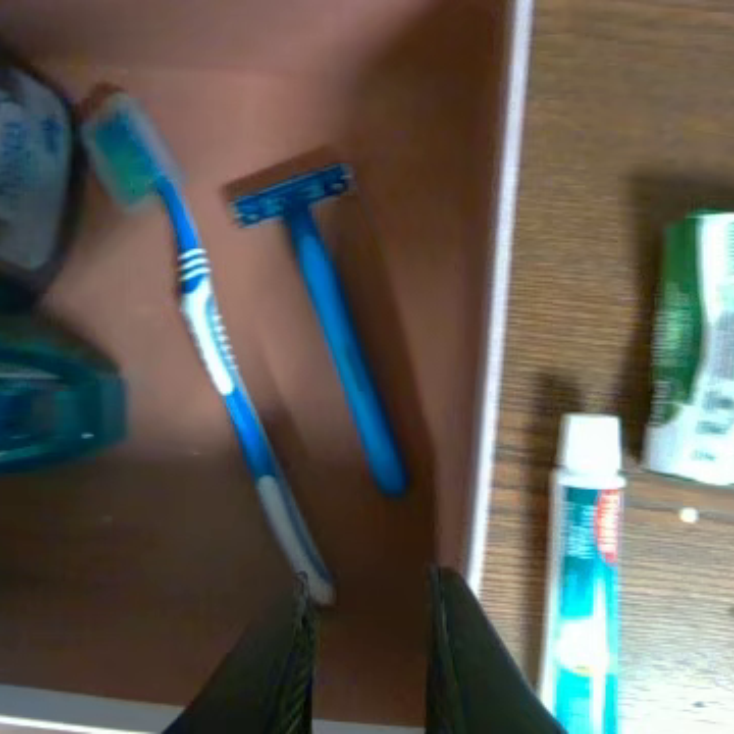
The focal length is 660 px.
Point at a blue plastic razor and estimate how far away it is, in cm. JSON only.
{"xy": [286, 200], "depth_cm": 23.9}
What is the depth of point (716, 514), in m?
0.232
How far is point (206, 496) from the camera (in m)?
0.240
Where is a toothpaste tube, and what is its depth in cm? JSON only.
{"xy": [582, 641], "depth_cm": 21.8}
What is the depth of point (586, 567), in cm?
21.4
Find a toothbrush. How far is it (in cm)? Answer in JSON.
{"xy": [123, 143], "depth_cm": 24.0}
